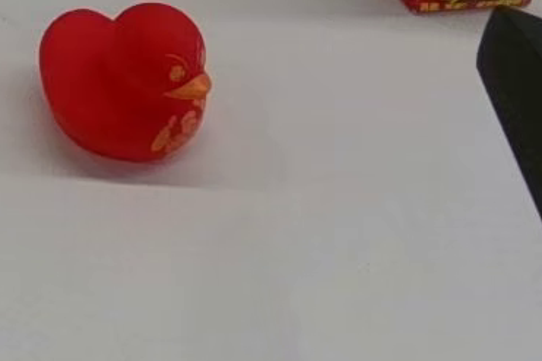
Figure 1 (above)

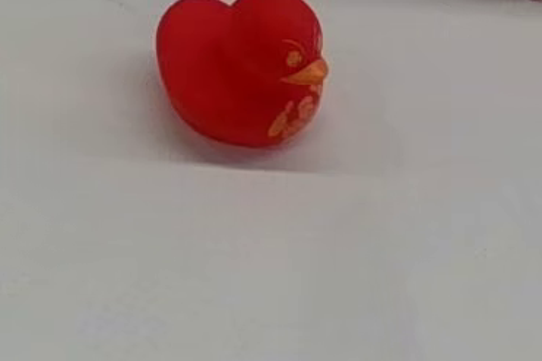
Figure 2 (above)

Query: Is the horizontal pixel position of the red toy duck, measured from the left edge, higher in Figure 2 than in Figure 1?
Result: yes
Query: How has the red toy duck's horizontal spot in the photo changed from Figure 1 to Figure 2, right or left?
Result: right
